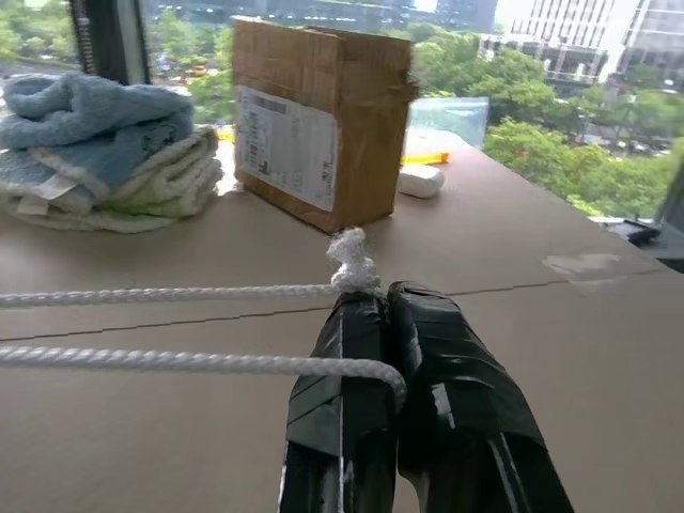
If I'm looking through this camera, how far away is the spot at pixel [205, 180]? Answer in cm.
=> 34.4 cm
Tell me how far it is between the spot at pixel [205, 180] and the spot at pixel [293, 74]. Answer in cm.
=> 11.1 cm
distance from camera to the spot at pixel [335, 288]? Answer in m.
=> 0.087 m
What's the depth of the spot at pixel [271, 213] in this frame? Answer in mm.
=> 350 mm
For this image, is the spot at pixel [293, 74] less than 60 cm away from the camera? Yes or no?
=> yes
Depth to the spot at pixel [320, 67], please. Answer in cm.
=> 28.1 cm
